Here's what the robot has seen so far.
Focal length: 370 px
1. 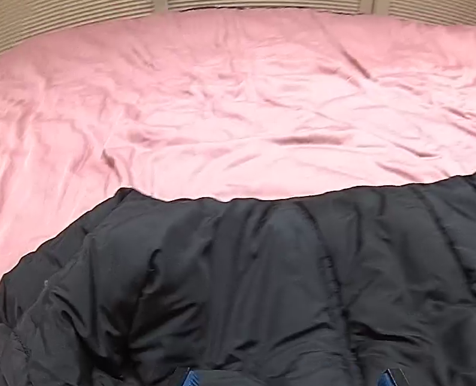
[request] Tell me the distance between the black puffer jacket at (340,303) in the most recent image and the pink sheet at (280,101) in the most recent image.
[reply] 395 mm.
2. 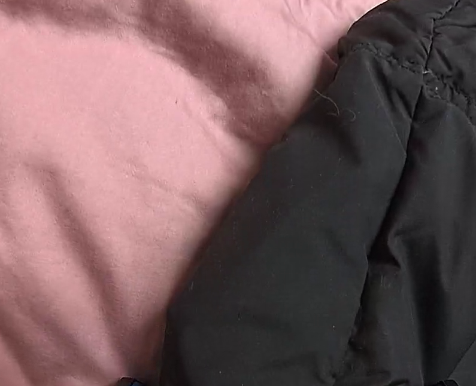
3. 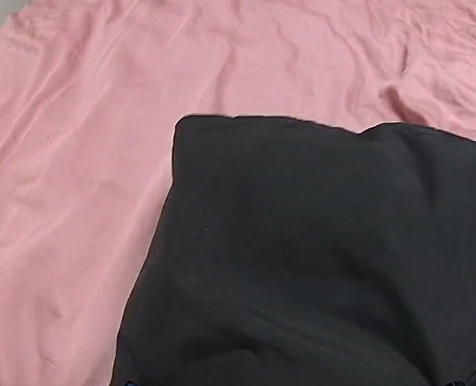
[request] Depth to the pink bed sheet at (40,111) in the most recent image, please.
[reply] 260 mm.
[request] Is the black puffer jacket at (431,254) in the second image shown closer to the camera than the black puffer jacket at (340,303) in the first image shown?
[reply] Yes.
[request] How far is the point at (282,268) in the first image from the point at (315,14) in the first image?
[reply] 915 mm.
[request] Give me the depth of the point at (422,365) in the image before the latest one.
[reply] 98 mm.
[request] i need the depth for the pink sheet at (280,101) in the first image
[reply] 510 mm.
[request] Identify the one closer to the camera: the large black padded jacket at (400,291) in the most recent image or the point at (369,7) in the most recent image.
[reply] The large black padded jacket at (400,291) in the most recent image.
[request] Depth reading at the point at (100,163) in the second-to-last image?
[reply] 95 mm.
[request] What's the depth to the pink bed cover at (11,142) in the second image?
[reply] 87 mm.
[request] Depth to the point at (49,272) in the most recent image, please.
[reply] 175 mm.
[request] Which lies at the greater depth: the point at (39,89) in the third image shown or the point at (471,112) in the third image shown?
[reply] The point at (39,89) in the third image shown.
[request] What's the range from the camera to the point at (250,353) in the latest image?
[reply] 107 mm.
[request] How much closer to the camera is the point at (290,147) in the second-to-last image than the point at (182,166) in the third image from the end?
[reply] 275 mm.
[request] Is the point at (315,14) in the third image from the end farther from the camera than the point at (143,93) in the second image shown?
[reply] Yes.
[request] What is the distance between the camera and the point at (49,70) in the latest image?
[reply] 298 mm.
